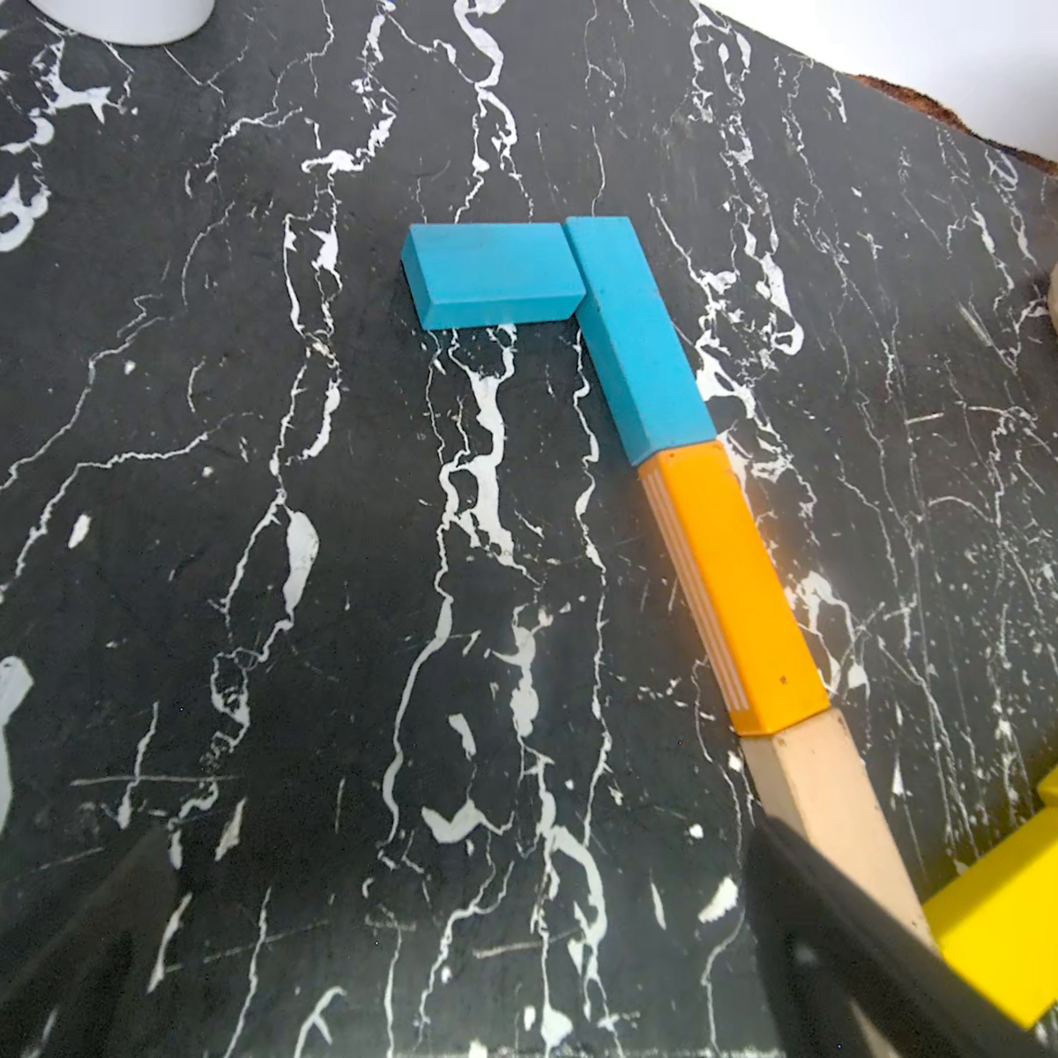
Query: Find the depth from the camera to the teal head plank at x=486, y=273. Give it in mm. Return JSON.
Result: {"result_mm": 200}
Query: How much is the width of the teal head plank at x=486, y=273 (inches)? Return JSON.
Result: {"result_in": 1.3}
